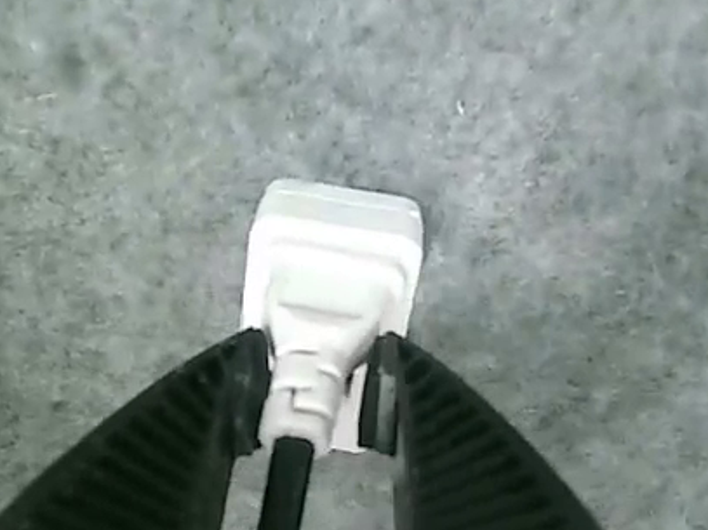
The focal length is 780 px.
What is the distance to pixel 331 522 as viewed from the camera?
18.9cm

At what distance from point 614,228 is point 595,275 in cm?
1.1

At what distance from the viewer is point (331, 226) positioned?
0.133m

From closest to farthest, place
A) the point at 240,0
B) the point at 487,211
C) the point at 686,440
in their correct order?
1. the point at 240,0
2. the point at 487,211
3. the point at 686,440

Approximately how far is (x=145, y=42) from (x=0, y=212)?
45mm

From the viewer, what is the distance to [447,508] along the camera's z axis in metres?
0.093

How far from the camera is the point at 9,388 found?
16.8 cm

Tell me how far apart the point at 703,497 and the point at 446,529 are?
0.409 feet

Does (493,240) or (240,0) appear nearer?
(240,0)

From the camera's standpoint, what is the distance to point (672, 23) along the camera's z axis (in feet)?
0.446

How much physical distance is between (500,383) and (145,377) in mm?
76

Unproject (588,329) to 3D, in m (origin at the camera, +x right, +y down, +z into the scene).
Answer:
(0.049, 0.013, 0.166)

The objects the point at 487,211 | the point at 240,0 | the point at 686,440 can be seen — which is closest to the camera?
the point at 240,0

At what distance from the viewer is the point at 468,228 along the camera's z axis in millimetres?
154

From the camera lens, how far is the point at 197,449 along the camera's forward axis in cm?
10.3

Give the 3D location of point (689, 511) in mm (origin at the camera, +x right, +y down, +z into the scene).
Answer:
(80, 58, 191)

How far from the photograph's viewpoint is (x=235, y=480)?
182 millimetres

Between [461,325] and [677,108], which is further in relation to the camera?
[461,325]

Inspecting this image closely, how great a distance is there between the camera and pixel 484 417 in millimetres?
109

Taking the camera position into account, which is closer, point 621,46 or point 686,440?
point 621,46

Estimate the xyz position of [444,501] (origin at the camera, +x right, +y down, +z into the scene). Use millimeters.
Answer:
(11, 28, 94)

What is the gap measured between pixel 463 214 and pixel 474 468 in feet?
0.210

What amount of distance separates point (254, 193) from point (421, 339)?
47 mm
